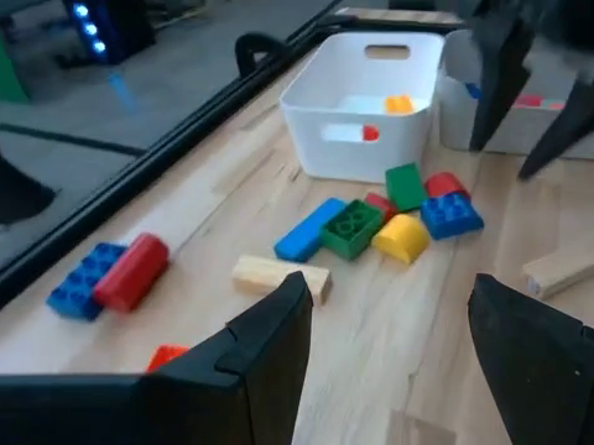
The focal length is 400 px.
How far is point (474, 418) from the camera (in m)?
0.236
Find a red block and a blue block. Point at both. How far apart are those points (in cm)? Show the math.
Red block: at (123, 286), depth ≈ 30.3 cm
Blue block: at (296, 246), depth ≈ 32.8 cm
Gap in the image plane ≈ 13.2 cm
Depth gap = 32.8 − 30.3 = 2.5 cm
Distance = √(gap in the image plane² + depth gap²) = √(13.2² + 2.5²) = 13.4 cm
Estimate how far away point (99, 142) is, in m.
2.356
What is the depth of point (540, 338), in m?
0.071
